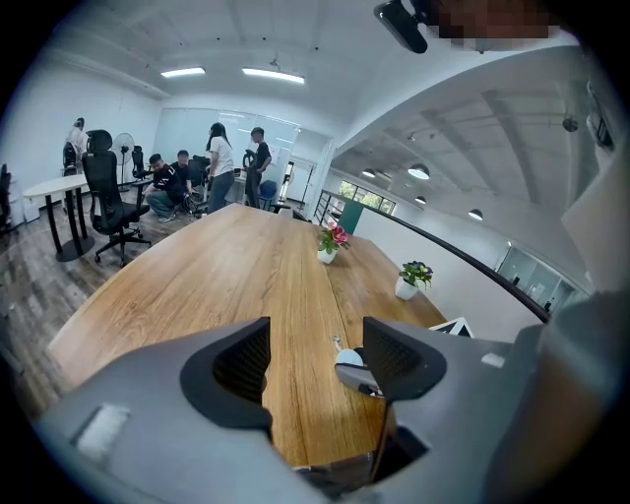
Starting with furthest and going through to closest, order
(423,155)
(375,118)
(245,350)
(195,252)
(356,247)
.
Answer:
1. (423,155)
2. (375,118)
3. (356,247)
4. (195,252)
5. (245,350)

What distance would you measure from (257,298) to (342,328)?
0.196m

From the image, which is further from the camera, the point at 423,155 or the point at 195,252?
the point at 423,155

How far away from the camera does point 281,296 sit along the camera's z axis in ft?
1.089

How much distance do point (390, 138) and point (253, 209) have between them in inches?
192.79

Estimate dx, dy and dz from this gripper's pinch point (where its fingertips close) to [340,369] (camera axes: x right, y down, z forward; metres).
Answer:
(0.026, 0.134, 0.080)

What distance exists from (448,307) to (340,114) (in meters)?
4.306

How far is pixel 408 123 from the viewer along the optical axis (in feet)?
8.725

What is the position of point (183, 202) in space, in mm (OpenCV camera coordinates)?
(-2271, -773, 1950)

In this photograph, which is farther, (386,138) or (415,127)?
(386,138)

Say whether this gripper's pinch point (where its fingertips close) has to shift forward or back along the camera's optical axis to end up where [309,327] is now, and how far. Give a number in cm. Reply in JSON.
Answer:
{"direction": "forward", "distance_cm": 17.1}

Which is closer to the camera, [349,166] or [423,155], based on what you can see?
[423,155]

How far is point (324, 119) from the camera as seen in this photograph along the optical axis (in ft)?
9.764

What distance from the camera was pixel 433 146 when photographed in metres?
2.950

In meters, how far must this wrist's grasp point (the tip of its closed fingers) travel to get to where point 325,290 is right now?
0.302

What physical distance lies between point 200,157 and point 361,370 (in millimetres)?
4602

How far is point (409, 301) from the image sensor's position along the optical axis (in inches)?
18.85

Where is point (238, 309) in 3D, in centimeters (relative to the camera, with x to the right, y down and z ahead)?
(-15.5, 12.1, 25.9)

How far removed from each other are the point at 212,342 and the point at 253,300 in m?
0.269

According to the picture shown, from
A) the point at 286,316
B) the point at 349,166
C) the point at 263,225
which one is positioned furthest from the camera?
the point at 349,166

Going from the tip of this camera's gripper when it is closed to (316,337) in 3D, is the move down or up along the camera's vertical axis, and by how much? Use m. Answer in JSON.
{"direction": "down", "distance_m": 0.121}

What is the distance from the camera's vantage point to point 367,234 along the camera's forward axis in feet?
3.843

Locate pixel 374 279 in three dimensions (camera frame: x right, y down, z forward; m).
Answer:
(0.224, 0.123, 0.560)

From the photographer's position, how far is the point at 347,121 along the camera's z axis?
3015mm

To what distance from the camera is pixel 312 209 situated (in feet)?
13.642

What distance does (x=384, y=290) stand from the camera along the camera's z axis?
0.499 metres

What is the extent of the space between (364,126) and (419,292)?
252.0 cm
